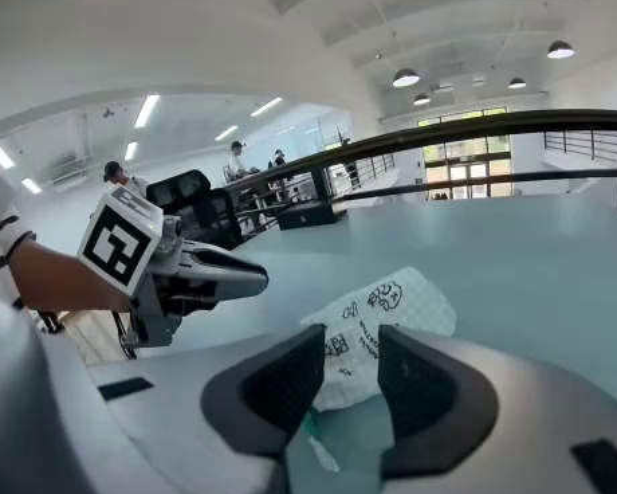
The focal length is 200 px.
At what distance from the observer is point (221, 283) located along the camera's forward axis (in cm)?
21.2

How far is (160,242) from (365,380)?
0.831ft

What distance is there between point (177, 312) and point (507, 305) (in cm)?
40.3

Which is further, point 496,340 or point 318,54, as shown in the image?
point 318,54

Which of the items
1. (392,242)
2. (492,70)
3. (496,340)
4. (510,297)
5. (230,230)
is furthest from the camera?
(492,70)

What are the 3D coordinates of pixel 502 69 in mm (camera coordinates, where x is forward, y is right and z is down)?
(2678, 5037, -4777)

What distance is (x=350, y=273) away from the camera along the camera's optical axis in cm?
41.4

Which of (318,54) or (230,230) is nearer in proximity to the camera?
(230,230)

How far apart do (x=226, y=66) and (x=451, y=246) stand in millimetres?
3325

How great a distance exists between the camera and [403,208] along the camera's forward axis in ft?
2.154

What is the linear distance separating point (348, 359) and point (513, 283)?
0.266 meters

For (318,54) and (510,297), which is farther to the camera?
(318,54)

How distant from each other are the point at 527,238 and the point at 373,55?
236.16 inches

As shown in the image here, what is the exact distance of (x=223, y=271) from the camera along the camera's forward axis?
0.219m

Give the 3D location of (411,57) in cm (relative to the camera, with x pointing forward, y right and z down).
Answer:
(352.5, 248.3, -496.1)

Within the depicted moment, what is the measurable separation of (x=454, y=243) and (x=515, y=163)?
6.971 metres

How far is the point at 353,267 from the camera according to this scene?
427 mm

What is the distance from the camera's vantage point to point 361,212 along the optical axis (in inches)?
29.64

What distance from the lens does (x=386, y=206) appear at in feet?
2.416

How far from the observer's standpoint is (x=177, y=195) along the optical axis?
42.42 inches

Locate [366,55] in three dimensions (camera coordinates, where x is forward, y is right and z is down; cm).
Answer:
(370.7, 128.1, -483.4)

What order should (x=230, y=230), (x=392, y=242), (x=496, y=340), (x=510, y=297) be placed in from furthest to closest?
(x=230, y=230) → (x=392, y=242) → (x=510, y=297) → (x=496, y=340)

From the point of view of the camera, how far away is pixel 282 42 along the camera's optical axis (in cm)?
266.1
